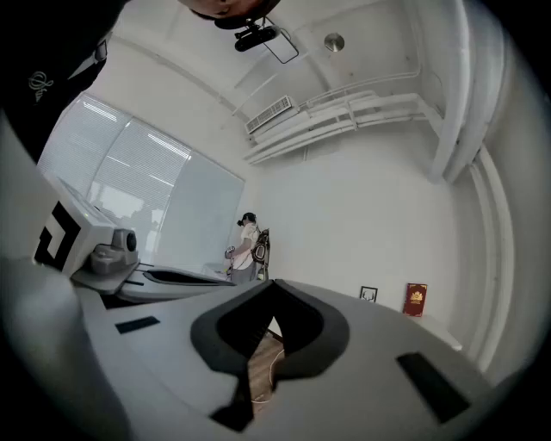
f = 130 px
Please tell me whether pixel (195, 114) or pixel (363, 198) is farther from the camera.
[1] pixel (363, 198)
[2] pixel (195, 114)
2
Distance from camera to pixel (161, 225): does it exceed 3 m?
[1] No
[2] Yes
1
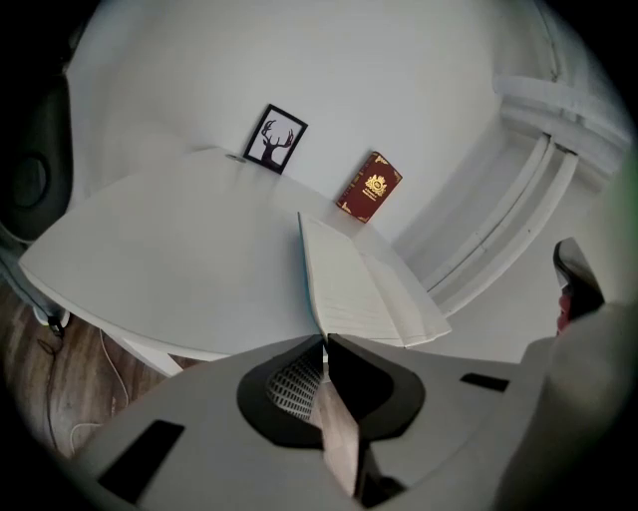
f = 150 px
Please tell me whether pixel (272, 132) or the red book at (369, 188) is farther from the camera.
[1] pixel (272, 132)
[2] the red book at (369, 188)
2
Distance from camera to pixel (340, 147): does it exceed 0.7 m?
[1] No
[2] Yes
1
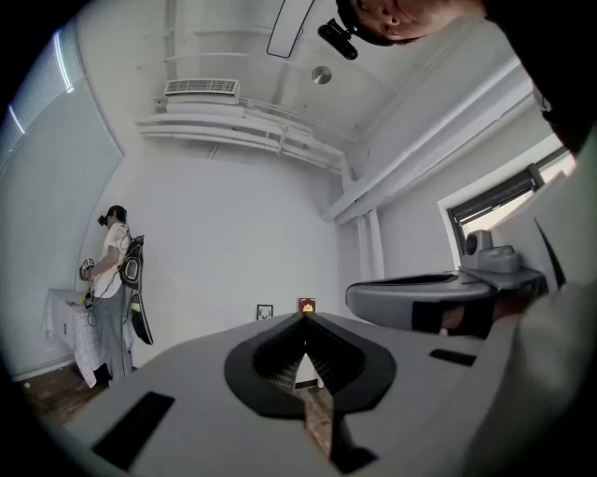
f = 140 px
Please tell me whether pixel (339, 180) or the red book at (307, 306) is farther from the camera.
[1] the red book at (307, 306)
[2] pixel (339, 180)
2
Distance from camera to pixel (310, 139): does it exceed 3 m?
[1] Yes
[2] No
2
